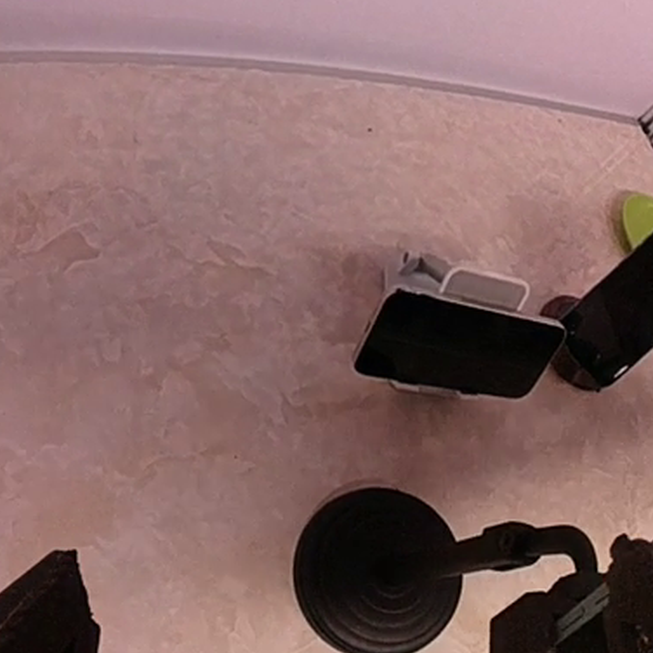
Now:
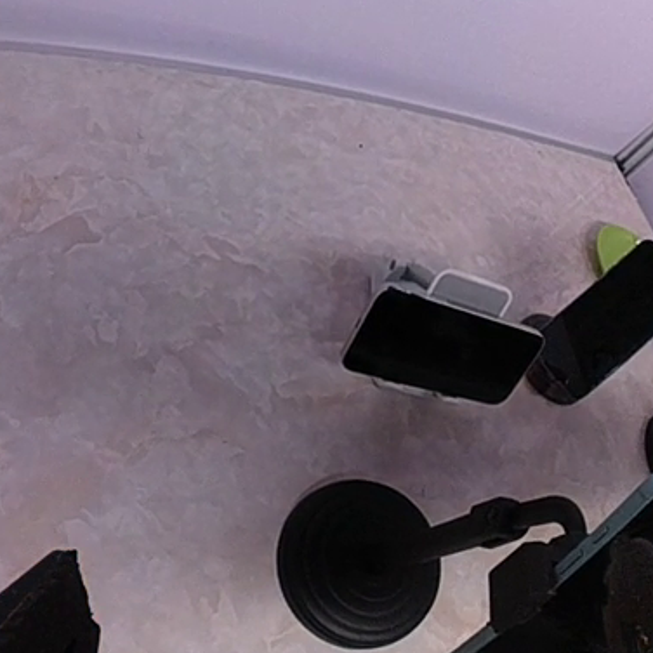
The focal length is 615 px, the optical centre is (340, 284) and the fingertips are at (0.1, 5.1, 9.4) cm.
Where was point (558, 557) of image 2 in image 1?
[560, 609]
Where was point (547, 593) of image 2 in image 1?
[547, 651]
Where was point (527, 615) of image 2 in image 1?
out of view
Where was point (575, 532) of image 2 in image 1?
[585, 570]
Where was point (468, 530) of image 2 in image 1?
[480, 553]
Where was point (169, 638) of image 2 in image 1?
out of view
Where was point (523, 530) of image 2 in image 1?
[535, 558]
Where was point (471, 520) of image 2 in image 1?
[483, 542]
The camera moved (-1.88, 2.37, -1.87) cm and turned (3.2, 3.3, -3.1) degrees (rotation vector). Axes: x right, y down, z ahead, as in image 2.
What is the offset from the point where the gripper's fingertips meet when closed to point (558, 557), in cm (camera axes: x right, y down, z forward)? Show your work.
Same point in image 1: (560, 609)
Lens distortion: too large to triangulate
Depth by eye ≈ 18.2 cm
Right of the camera ≈ 7.2 cm
Down from the camera ≈ 9.1 cm
Offset = (right, down, depth) - fingertips = (7.2, 9.1, 18.2) - (0.1, 5.1, 9.4) = (7.1, 4.0, 8.8) cm
Between the fingers? no
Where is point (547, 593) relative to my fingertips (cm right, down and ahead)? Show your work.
Same point in image 1: (547, 651)
Lens distortion: too large to triangulate
Depth by eye ≈ 17.0 cm
Right of the camera ≈ 6.6 cm
Down from the camera ≈ 9.8 cm
Offset = (right, down, depth) - fingertips = (6.6, 9.8, 17.0) - (0.1, 5.1, 9.4) = (6.5, 4.7, 7.6) cm
Between the fingers? no
